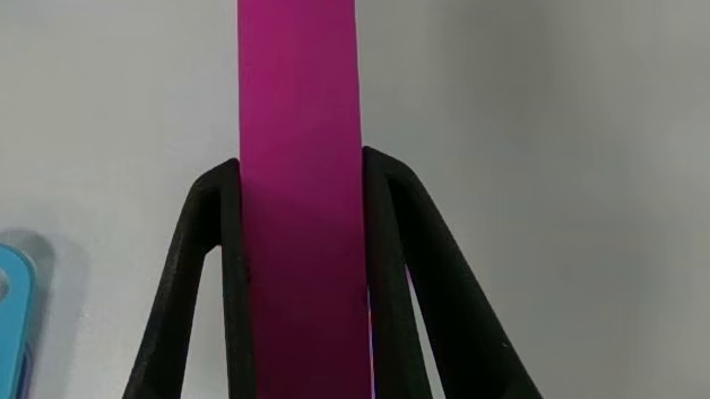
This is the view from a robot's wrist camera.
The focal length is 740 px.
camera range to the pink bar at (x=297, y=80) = 12.3 cm
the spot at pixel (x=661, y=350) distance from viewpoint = 17.2 cm
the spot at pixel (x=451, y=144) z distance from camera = 17.6 cm
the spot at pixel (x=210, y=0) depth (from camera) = 17.9 cm
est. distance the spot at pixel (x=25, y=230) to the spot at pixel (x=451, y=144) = 10.6 cm
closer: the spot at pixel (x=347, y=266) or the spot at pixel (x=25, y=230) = the spot at pixel (x=347, y=266)
